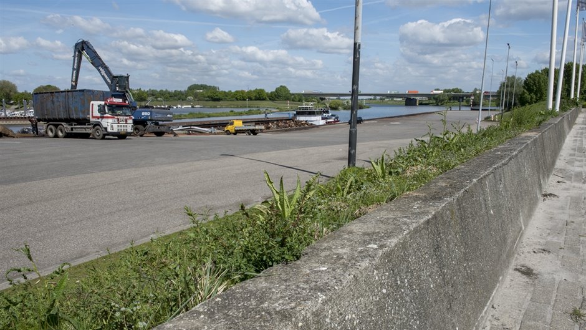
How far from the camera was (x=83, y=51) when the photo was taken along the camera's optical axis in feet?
128

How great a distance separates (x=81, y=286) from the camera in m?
3.70

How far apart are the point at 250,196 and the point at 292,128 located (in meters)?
38.2

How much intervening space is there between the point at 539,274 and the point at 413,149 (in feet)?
11.4

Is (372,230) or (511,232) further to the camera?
(511,232)

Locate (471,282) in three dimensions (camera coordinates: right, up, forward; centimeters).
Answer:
(142, -93, 379)

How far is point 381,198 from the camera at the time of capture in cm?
456

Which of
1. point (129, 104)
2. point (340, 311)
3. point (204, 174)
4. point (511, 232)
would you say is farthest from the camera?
point (129, 104)

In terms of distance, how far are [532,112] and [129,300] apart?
14639mm

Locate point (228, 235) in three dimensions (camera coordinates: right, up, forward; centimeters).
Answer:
(-55, -60, 406)

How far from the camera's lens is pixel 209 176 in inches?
528

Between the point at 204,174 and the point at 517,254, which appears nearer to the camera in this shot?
the point at 517,254

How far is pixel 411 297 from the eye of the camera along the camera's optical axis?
9.20ft

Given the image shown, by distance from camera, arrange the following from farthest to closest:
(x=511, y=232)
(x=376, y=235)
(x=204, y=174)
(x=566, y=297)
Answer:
(x=204, y=174) → (x=511, y=232) → (x=566, y=297) → (x=376, y=235)

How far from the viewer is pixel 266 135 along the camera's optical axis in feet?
127

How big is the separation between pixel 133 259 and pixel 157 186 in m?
7.41

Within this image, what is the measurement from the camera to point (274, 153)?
19.9 metres

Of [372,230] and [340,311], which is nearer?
[340,311]

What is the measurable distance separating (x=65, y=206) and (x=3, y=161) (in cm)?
991

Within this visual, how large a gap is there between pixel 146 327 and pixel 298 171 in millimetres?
12279

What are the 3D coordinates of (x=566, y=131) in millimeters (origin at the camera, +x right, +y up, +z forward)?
(10847, 1336, 18969)

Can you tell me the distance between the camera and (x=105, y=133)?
1204 inches

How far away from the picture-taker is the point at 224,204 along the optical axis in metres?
9.82
